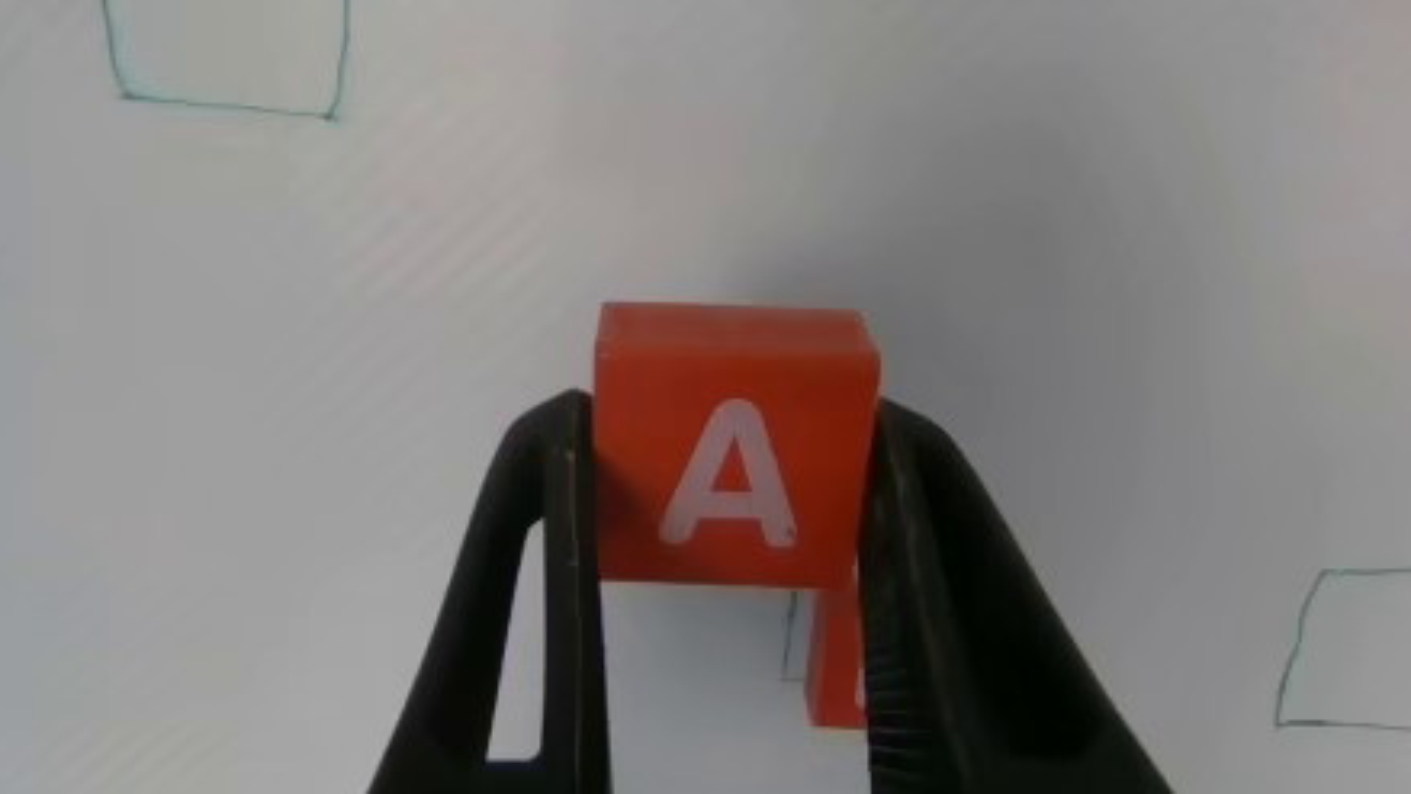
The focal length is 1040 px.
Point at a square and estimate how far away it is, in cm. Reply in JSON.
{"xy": [1396, 641], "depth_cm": 22.1}
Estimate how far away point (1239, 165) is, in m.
0.186
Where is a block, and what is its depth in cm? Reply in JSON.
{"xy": [731, 384], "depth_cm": 11.0}
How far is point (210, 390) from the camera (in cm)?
21.0
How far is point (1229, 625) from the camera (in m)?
0.221
